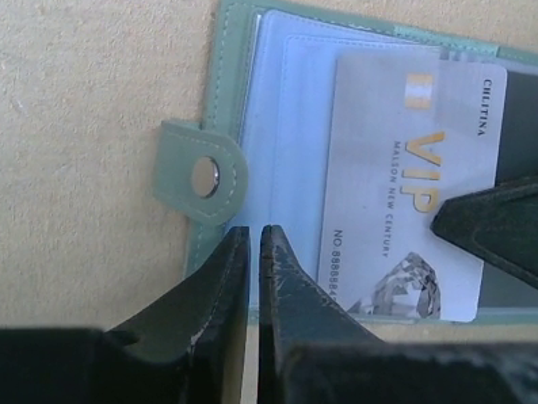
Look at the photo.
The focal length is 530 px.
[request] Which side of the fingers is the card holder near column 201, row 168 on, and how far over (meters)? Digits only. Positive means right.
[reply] -0.015
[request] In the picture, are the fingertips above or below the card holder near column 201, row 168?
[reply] below
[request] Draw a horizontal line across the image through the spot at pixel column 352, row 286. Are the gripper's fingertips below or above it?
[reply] above
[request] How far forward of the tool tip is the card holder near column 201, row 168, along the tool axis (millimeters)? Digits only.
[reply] 13
